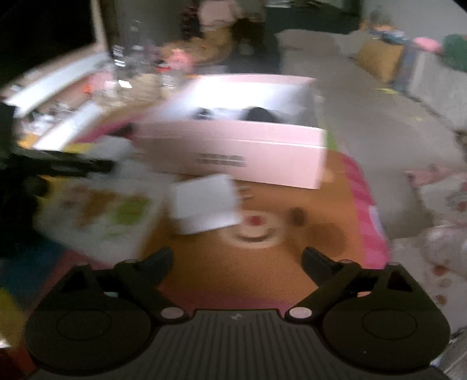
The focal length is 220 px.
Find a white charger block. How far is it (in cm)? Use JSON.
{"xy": [204, 205], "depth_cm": 18.2}
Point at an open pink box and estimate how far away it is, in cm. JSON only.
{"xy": [248, 152], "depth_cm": 20.7}
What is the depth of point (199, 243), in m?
0.18
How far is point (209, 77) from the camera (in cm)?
34.2
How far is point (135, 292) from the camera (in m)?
0.07
